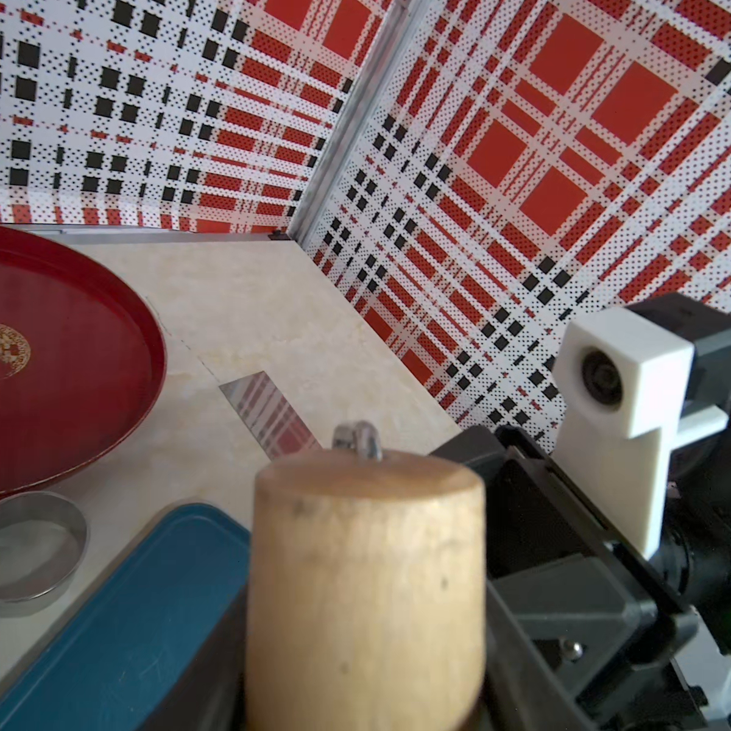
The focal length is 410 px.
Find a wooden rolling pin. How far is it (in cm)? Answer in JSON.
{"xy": [366, 600], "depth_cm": 5.9}
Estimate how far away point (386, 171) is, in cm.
77.1
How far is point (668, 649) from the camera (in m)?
0.122
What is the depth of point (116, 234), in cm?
59.7
